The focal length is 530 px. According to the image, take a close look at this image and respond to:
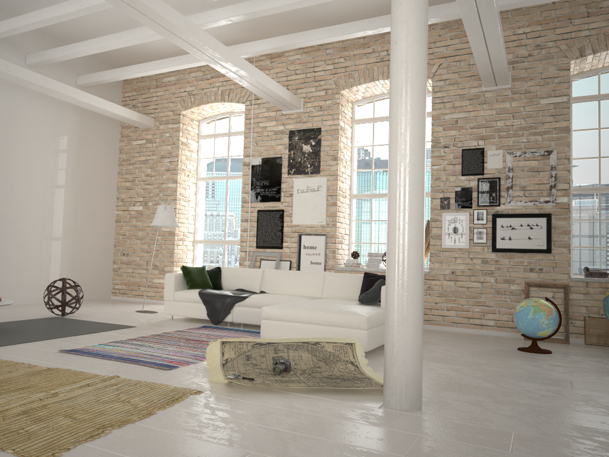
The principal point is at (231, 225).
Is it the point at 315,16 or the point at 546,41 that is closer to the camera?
the point at 546,41

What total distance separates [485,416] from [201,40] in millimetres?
4992

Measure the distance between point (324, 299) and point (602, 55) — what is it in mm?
4944

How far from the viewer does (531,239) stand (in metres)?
7.16

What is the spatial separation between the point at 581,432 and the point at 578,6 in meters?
6.37

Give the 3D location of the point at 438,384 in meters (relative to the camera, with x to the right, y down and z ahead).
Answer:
(1.60, 1.23, 4.11)

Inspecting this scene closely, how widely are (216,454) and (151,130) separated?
8896 mm

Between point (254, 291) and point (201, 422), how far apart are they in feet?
15.7

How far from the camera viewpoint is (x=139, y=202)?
1071 centimetres

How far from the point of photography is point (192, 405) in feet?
10.7

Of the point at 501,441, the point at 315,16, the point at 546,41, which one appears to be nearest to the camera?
the point at 501,441

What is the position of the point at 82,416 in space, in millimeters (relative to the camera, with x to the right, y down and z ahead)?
(-821, 1051, 2919)

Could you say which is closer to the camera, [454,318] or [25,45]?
[454,318]

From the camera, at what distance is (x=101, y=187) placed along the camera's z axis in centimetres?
1066

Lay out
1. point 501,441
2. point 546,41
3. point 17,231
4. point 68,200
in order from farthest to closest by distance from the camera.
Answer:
point 68,200 → point 17,231 → point 546,41 → point 501,441

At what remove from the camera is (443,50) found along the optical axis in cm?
794

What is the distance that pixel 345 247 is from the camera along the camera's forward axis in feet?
29.3

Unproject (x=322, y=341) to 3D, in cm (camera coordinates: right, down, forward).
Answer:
(80, 101, 466)

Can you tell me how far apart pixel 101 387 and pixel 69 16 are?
18.0 ft

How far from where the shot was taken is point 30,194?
9.18 m

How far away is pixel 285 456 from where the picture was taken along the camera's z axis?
247 centimetres

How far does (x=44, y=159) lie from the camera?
31.0 feet

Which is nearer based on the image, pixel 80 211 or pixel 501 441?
pixel 501 441
